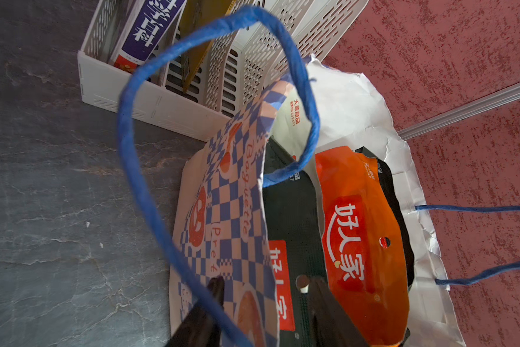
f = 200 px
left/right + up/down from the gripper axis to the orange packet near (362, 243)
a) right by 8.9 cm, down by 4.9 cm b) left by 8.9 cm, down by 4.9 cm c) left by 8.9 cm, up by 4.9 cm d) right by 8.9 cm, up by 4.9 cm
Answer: a
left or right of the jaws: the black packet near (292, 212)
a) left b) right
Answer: b
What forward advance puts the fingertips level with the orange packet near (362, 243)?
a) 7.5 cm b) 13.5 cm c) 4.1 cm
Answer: a
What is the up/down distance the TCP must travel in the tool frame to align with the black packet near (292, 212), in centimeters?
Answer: up by 1.0 cm
